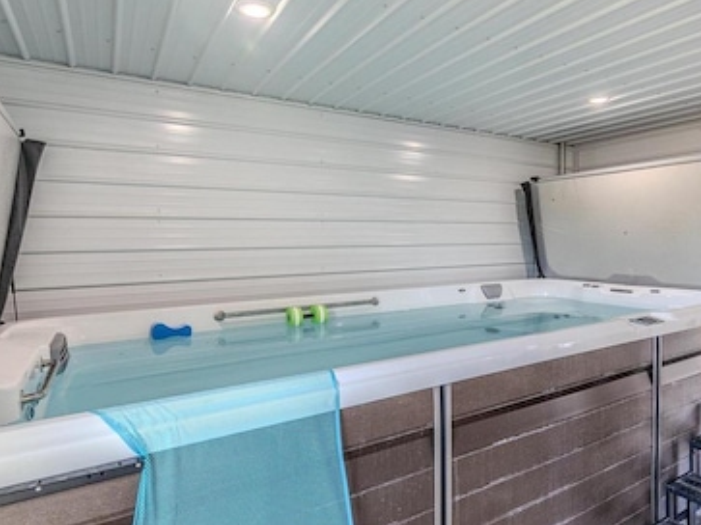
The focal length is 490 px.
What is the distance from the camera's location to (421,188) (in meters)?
4.19

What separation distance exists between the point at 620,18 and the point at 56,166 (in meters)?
3.13

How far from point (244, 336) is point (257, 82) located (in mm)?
1596

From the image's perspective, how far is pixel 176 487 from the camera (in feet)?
3.87

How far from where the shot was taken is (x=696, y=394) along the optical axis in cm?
225

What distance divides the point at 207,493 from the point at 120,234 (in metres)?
2.39

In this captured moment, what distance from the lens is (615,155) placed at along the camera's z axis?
14.6ft

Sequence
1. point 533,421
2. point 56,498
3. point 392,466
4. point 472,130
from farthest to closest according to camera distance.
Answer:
1. point 472,130
2. point 533,421
3. point 392,466
4. point 56,498

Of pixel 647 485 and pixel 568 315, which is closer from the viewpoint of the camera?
pixel 647 485

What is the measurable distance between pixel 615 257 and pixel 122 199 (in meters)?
3.81

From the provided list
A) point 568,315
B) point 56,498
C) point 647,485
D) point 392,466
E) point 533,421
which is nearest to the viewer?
point 56,498

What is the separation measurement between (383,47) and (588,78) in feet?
4.52

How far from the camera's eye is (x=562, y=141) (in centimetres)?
482

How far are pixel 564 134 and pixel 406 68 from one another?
94.7 inches

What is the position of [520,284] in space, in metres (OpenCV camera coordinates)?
(1.64, 0.21, 4.45)

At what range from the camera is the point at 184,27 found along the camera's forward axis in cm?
242

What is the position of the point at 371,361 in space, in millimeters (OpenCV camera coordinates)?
(80, 299, 1504)

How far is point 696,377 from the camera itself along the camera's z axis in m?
2.25

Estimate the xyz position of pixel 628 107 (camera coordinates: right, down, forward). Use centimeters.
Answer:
(217, -121, 346)

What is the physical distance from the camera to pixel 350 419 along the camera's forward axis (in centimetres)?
141

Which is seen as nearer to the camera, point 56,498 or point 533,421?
point 56,498

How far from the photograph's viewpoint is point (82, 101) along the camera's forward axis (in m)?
3.11

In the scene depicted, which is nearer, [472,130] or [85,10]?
[85,10]
